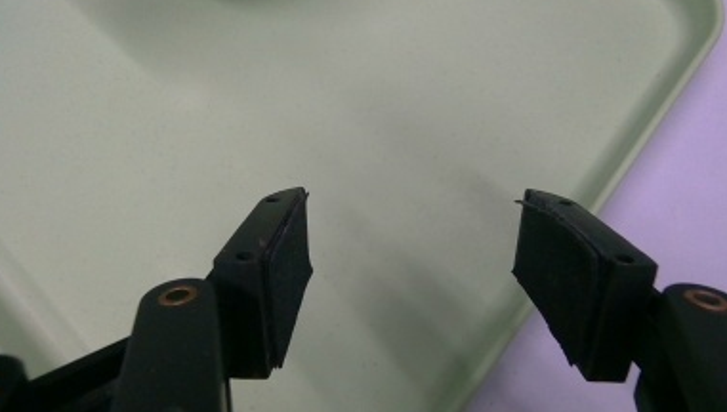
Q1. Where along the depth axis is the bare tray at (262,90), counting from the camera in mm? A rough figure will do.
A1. 175

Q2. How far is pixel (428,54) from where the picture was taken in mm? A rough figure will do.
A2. 175

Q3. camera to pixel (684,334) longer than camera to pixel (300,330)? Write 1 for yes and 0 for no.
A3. 0

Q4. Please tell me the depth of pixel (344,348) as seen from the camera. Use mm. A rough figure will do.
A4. 138

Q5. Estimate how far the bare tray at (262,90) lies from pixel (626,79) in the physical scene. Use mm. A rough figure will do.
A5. 150

